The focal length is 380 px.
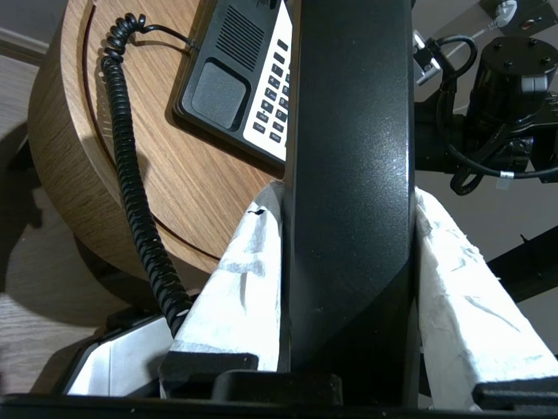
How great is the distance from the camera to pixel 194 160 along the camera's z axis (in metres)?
0.368

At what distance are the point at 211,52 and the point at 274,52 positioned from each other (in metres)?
0.082

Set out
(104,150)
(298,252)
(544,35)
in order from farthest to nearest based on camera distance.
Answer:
(544,35), (104,150), (298,252)

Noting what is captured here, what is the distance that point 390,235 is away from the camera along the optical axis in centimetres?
9.1

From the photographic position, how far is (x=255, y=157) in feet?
1.343

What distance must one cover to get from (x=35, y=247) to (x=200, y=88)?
64.9cm

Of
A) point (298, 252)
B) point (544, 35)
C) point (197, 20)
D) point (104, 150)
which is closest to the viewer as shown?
point (298, 252)

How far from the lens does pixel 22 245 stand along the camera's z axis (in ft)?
2.621

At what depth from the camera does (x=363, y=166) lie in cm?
9.5

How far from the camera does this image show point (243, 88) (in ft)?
1.289

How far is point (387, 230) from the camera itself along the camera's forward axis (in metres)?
0.092

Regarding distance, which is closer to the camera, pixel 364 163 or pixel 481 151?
pixel 364 163

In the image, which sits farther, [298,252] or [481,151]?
[481,151]

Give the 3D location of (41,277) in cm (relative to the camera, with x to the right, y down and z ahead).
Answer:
(-48.7, 14.1, 81.4)

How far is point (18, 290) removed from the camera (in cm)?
78.7

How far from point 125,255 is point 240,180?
133 mm

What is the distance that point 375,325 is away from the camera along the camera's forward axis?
90mm

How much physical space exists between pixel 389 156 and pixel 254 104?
324 millimetres

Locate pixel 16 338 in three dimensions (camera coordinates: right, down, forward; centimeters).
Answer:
(-51.1, 25.3, 77.3)

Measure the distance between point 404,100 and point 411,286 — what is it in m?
0.048

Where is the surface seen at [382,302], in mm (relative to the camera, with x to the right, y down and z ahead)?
(25, 23, 90)

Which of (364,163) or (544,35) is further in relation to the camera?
(544,35)

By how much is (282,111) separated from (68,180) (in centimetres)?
22.0
